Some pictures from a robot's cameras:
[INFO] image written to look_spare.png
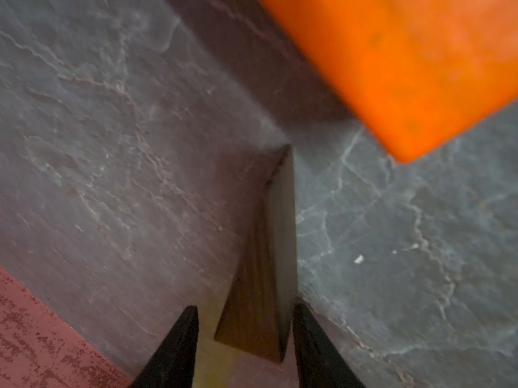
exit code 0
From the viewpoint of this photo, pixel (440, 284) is 7.4 cm away.
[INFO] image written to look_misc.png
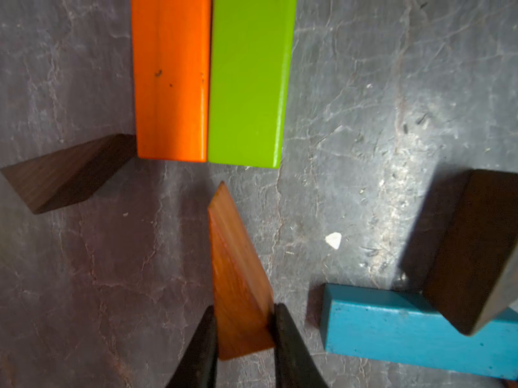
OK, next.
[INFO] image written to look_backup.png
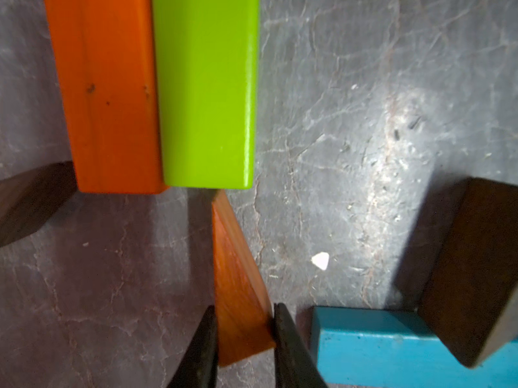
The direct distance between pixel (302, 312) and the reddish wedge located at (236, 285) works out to 5.6 cm.
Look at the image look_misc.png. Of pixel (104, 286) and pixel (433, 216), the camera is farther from pixel (104, 286).
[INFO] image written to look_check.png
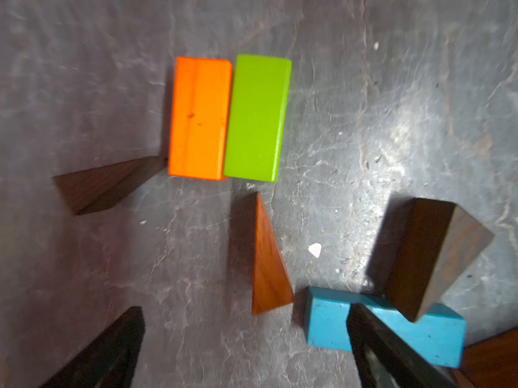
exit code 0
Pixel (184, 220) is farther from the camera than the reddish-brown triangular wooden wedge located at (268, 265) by 3.0 cm.
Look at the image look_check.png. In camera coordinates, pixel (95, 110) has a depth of 14.6 cm.
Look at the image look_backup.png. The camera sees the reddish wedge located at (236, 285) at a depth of 7.7 cm.
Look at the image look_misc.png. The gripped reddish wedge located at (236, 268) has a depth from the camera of 7.6 cm.
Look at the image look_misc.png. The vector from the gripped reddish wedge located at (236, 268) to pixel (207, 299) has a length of 7.3 cm.
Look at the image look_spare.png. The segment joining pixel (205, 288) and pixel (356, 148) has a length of 10.1 cm.
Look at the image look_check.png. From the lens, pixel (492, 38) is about 13.8 cm away.
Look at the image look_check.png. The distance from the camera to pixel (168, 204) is 15.0 cm.
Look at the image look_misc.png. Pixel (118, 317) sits 14.2 cm from the camera.
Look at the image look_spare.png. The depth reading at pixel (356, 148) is 6.2 cm.
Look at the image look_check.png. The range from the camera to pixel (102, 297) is 15.6 cm.
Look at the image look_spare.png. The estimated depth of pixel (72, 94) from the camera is 8.4 cm.
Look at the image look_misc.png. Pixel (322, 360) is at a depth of 13.6 cm.
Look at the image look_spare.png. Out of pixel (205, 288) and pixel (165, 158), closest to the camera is pixel (165, 158).
